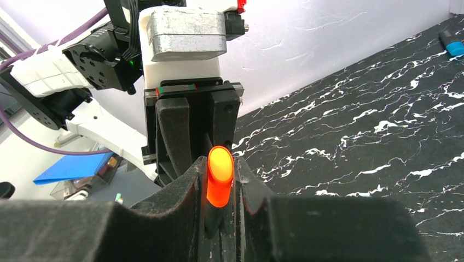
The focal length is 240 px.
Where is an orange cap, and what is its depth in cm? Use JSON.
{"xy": [219, 158], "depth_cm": 14.3}
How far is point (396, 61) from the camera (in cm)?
59.4
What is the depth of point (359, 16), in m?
0.626
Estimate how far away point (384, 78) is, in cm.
57.1
